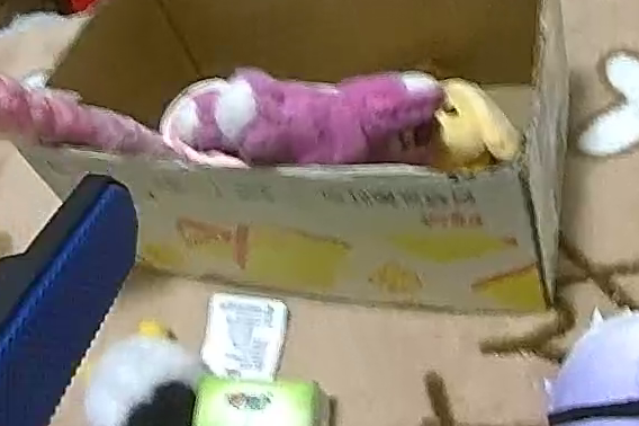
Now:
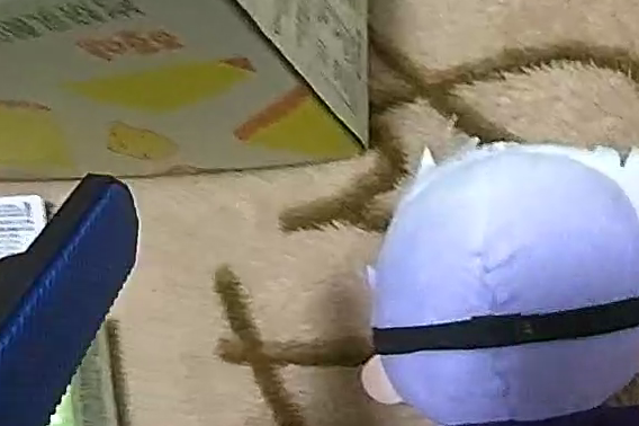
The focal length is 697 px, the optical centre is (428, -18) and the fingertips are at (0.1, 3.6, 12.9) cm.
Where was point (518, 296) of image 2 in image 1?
out of view
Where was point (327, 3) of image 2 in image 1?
[552, 213]
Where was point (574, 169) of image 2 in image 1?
out of view
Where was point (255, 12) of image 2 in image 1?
[537, 215]
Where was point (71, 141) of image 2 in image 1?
[340, 269]
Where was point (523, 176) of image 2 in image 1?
out of view
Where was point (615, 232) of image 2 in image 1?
out of view
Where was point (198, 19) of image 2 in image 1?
[504, 215]
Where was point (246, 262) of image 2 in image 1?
[450, 370]
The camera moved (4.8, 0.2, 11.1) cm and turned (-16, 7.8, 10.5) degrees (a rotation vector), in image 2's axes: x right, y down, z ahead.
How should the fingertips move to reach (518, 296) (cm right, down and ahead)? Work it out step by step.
Same point in image 1: out of view, so can't triangulate
Depth by eye ≈ 12.5 cm
Right of the camera ≈ 1.7 cm
Down from the camera ≈ 6.1 cm
Offset = (right, down, depth) - fingertips = (1.7, 6.1, 12.5) - (0.1, 3.6, 12.9) = (1.6, 2.5, -0.4) cm
If I closed now, would that point be between the fingertips? no
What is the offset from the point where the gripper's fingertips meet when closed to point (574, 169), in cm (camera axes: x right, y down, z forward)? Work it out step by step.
Same point in image 1: out of view, so can't triangulate
Depth by eye ≈ 14.8 cm
Right of the camera ≈ 3.2 cm
Down from the camera ≈ 4.1 cm
Offset = (right, down, depth) - fingertips = (3.2, 4.1, 14.8) - (0.1, 3.6, 12.9) = (3.1, 0.5, 1.9) cm
If I closed now, would that point be between the fingertips? no
